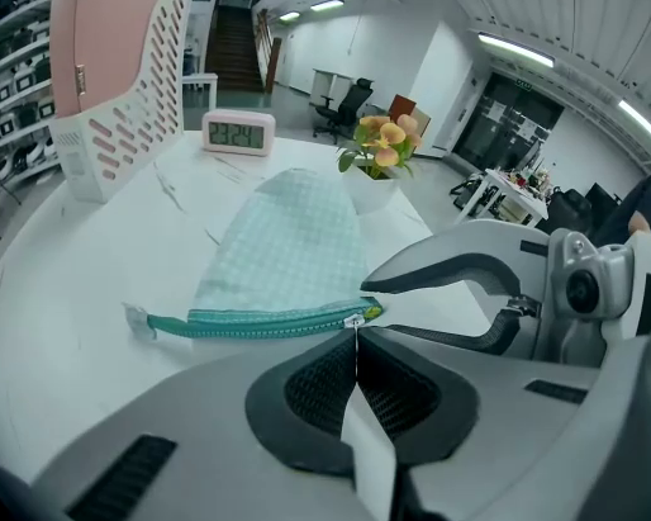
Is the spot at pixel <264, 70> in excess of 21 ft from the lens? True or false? false
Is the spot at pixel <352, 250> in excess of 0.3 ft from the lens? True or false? true
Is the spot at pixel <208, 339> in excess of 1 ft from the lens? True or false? false
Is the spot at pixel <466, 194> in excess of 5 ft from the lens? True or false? true
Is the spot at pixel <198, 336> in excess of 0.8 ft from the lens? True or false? false
